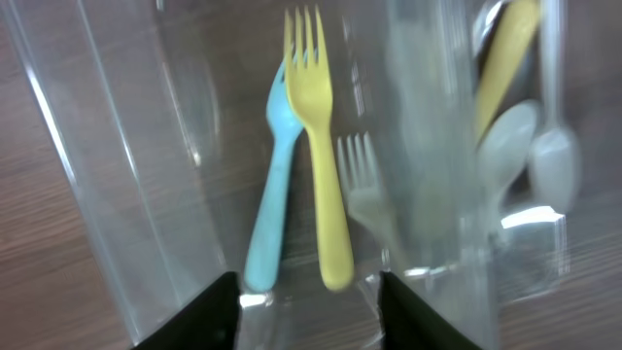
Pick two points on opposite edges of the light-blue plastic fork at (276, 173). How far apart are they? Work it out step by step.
Physical span ≈ 13.1 cm
Endpoints: (261, 290), (287, 98)
Span in pixels = √((287 - 261)² + (290 - 98)²) = 194 px
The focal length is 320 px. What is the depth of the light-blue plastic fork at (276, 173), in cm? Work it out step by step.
Distance from the camera = focal length × physical span / span in pixels = 320 × 13.1 / 194 = 21.6 cm
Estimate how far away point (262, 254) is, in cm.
21.3
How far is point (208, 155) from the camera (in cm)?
20.5
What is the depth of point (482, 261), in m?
0.229
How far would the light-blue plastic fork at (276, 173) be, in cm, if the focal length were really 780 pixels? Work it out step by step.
Distance from the camera = focal length × physical span / span in pixels = 780 × 13.1 / 194 = 52.7 cm
